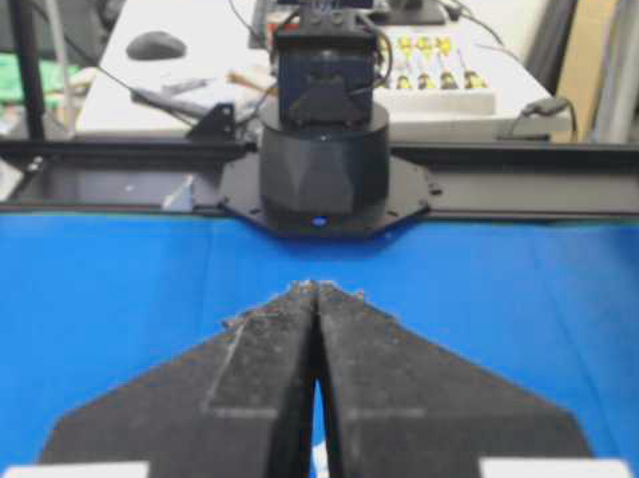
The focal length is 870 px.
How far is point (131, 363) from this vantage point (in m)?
0.58

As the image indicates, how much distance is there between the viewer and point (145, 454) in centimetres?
8.0

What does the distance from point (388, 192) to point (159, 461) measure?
71.4 cm

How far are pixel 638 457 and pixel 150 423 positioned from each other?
493 mm

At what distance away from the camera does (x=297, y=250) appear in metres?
0.72

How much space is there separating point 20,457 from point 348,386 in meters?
0.45

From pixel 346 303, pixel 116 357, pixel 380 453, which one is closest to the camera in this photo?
pixel 380 453

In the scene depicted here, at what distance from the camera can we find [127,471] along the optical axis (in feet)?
0.26

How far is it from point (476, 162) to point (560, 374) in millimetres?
366

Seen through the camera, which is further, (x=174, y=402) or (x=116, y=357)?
(x=116, y=357)

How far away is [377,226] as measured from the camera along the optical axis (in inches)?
28.86

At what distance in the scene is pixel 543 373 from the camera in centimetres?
58.9

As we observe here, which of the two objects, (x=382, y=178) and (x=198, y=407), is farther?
(x=382, y=178)

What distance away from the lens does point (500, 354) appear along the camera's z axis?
606 mm

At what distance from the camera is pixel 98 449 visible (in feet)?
0.27

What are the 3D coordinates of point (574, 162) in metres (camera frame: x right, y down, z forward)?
(0.266, -0.080, 0.913)

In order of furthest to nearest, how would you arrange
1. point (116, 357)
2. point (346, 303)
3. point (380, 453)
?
point (116, 357)
point (346, 303)
point (380, 453)

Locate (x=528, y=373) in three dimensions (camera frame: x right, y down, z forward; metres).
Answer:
(0.142, 0.091, 0.588)

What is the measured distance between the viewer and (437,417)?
89mm

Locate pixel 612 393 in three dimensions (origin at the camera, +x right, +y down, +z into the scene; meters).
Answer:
(0.195, 0.102, 0.574)

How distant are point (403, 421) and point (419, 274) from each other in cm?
61.4

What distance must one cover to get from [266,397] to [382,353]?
2.1 cm

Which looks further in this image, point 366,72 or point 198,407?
point 366,72
